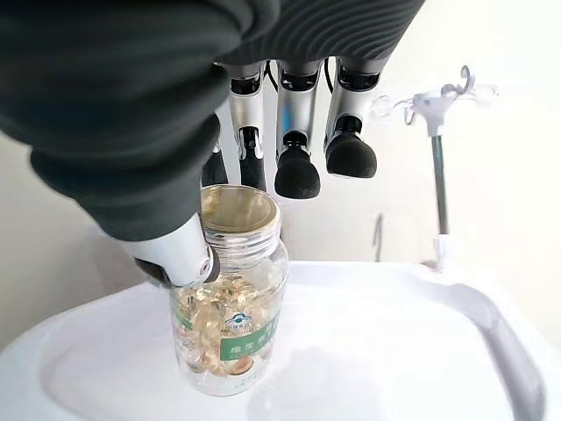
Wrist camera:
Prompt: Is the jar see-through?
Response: Yes, the jar is see-through.

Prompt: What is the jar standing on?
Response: The jar is standing on a smooth white surface.

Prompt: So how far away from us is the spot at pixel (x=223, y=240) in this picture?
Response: 99 millimetres.

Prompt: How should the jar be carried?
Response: Upright, with a gentle grip.

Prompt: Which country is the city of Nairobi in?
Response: Nairobi is in Kenya.

